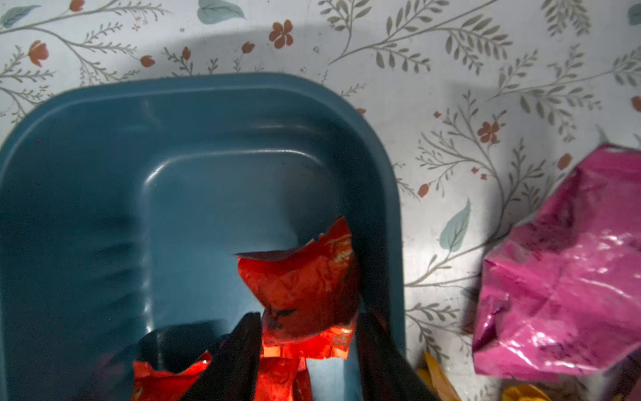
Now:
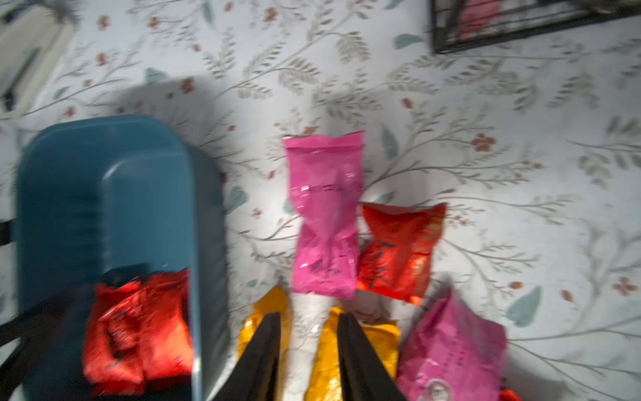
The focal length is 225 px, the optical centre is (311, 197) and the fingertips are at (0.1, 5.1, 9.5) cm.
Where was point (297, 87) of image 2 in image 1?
[475, 61]
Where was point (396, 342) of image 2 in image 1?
out of view
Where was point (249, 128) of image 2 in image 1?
[391, 116]
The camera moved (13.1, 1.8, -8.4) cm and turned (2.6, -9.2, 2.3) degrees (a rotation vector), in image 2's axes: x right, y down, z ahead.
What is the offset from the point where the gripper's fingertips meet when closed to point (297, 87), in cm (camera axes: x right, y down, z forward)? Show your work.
In image 1: (475, 61)
Lens distortion: small
Corrected for the turn = (475, 61) rotated by (-2.6, 9.2, -2.3) degrees = (526, 49)
Parallax in x = 526 - 297 = 229 px
Pixels from centre = 526 - 311 = 215 px
Depth = (focal length * move right - pixels from centre * move ahead) / parallax = (225 * 13.1 - 215 * (-8.4)) / 229 = (2947.5 - (-1806)) / 229 = 4753.5 / 229 = 20.8 cm
Right of the camera: about -1.3 cm
Down from the camera: about -9.4 cm
Offset = (right, down, depth) - fingertips = (-1.3, -9.4, 20.8) - (0.1, 5.1, 9.5) = (-1.4, -14.5, 11.3) cm
Would the fingertips close on that exact spot? no
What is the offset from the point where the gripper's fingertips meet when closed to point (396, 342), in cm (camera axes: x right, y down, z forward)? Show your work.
In image 1: out of view, so can't triangulate
Estimated depth: about 17.0 cm
Right of the camera: about 6.5 cm
Down from the camera: about 10.3 cm
Offset = (right, down, depth) - fingertips = (6.5, 10.3, 17.0) - (0.1, 5.1, 9.5) = (6.4, 5.2, 7.5) cm
Would the fingertips close on that exact spot? no
